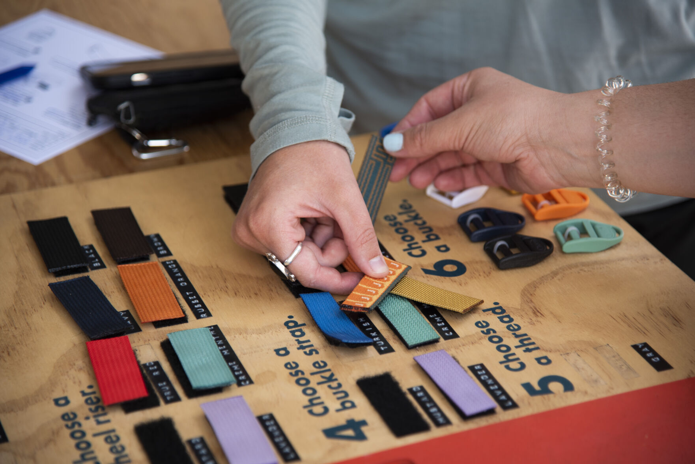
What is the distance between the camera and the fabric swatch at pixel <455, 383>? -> Roughly 397 mm from the viewpoint.
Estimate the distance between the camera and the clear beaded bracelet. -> Somewhere near 455 mm.
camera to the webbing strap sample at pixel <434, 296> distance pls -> Maybe 441 mm.
